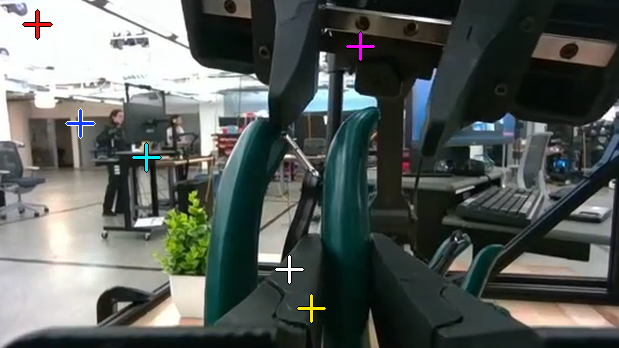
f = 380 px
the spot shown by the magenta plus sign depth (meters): 0.18
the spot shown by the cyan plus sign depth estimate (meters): 3.85
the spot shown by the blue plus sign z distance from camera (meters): 5.54
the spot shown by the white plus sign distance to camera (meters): 0.08
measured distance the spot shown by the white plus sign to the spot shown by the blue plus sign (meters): 6.48
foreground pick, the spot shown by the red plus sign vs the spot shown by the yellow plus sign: spot shown by the yellow plus sign
